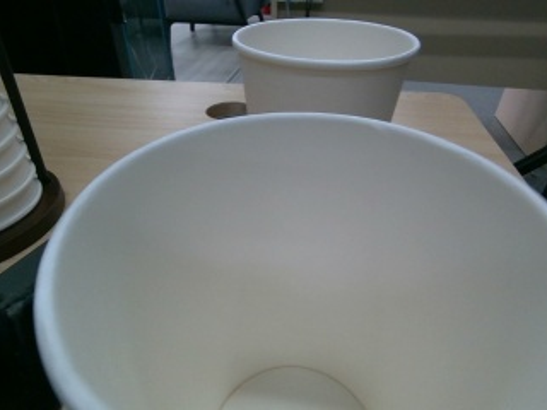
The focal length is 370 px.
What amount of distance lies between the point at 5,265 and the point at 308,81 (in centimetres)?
19.0

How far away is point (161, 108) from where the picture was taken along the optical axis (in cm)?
39.3

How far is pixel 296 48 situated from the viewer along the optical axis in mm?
216

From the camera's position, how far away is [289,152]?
4.15 inches

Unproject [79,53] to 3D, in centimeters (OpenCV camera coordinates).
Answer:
(-72.4, -56.6, 138.6)

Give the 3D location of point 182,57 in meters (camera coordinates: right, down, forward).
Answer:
(-0.724, -1.173, 2.945)

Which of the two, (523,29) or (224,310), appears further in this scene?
(523,29)

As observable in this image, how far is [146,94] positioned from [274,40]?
26.3 cm

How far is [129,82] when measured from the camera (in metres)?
0.462

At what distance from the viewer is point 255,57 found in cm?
16.0

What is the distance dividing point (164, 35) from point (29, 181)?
200.8cm

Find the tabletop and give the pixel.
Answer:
(226,110)

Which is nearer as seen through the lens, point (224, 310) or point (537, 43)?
point (224, 310)

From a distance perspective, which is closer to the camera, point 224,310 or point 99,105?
point 224,310

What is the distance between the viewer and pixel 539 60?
139.1 centimetres

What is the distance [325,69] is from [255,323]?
10.0cm

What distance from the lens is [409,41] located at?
17.7 cm

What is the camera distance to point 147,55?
178.0cm
